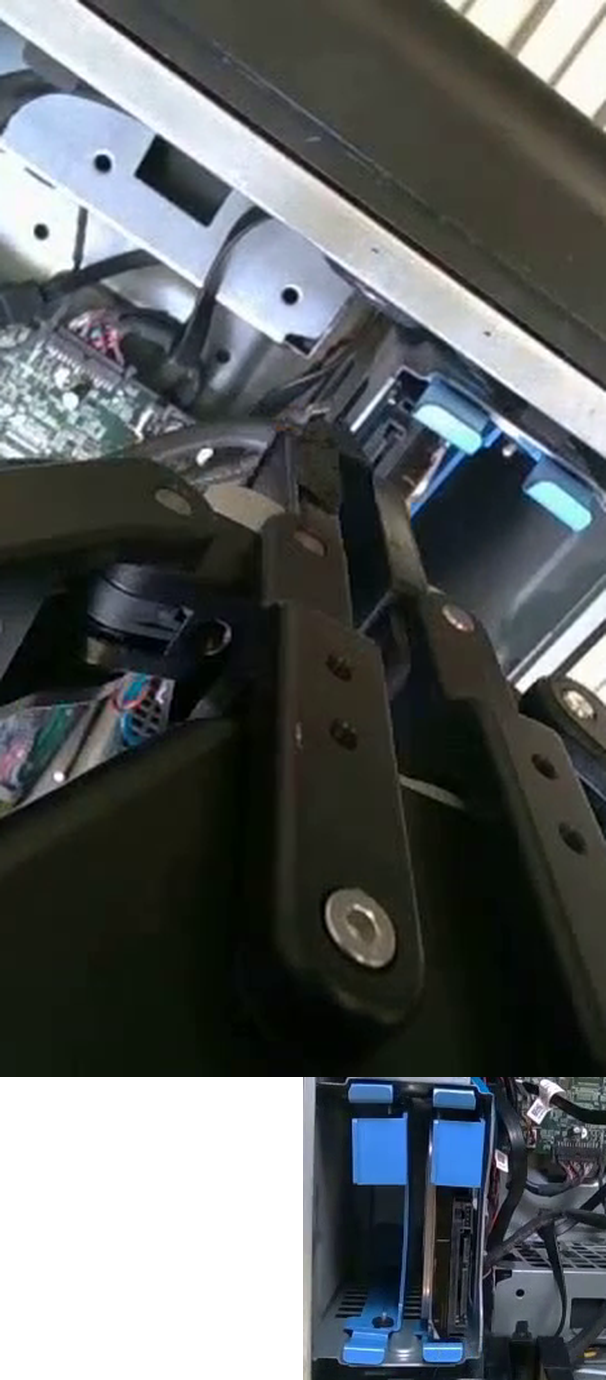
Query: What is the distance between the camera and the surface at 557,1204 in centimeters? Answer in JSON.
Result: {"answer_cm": 35.6}
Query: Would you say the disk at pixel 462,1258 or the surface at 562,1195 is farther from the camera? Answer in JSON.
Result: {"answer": "surface at 562,1195"}
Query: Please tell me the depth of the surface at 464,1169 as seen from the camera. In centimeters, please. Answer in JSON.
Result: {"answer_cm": 20.3}
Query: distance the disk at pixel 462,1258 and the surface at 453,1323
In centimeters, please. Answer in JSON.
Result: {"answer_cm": 2.8}
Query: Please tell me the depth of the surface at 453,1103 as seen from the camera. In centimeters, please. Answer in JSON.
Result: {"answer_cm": 19.5}
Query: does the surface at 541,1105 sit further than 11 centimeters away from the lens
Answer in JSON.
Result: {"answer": true}
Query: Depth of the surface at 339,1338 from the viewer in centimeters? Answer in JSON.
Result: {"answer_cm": 23.3}
